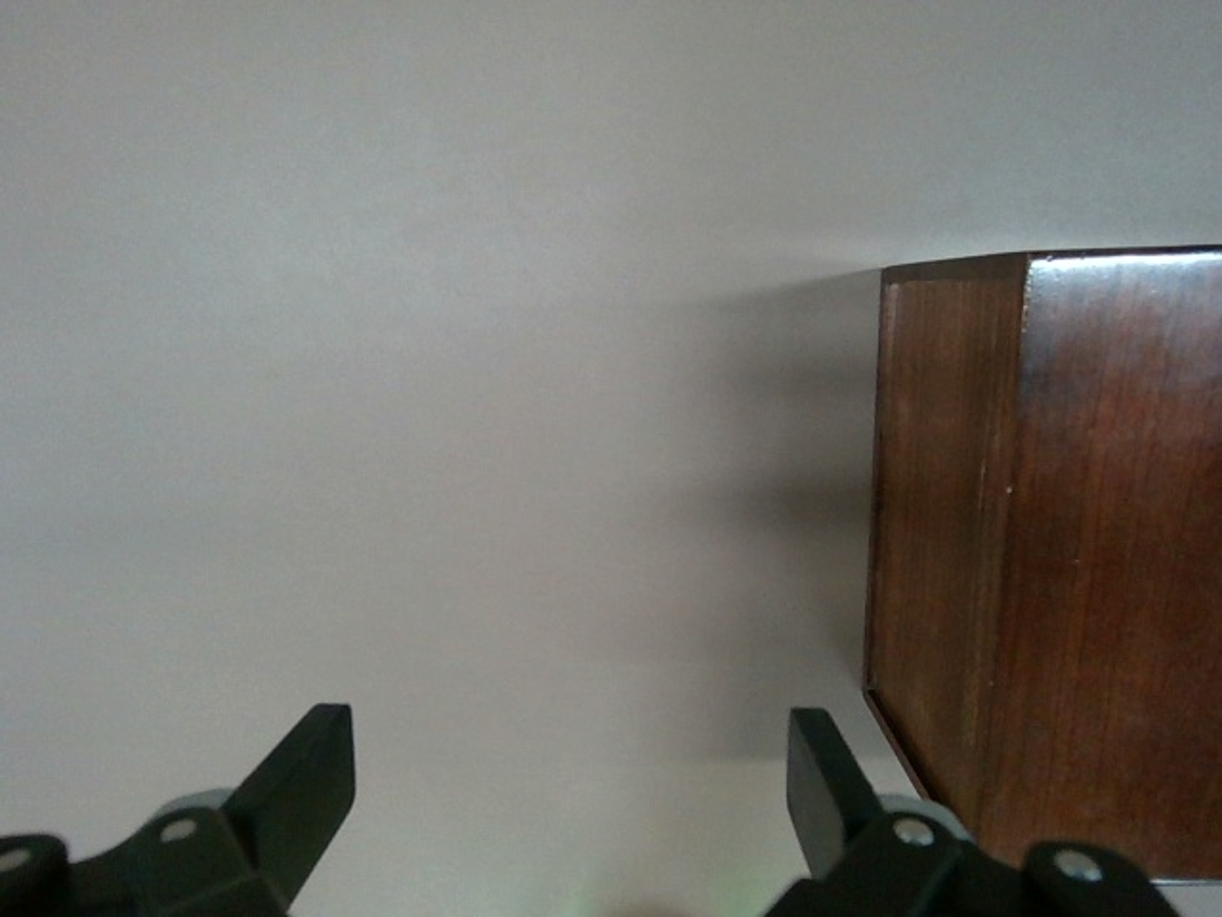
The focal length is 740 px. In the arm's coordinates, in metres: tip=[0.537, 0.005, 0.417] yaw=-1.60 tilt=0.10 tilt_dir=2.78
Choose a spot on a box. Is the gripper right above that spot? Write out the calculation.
Box: pixel (1051, 554)
Going straight down, the gripper lands at: (622, 445)
Gap right in the picture ~ 0.222 m
Gap up in the picture ~ -0.025 m
Picture right, in the arm's axes = (cos(yaw), sin(yaw)) = (cos(-1.60), sin(-1.60)) = (-0.029, -1.000)
Picture up, in the arm's axes = (-sin(yaw), cos(yaw)) = (1.000, -0.029)
Move = gap right * picture right + gap up * picture up = 0.222 * (-0.029, -1.000) + (-0.025) * (1.000, -0.029) = (-0.031, -0.221) m
Goal = tip + move = (0.537, 0.005) + (-0.031, -0.221) = (0.506, -0.216) m
Length of the move = sqrt((-0.031)**2 + (-0.221)**2) = 0.223 m
Lined up (within 0.02 m)? 0.223 >= 0.02, so no
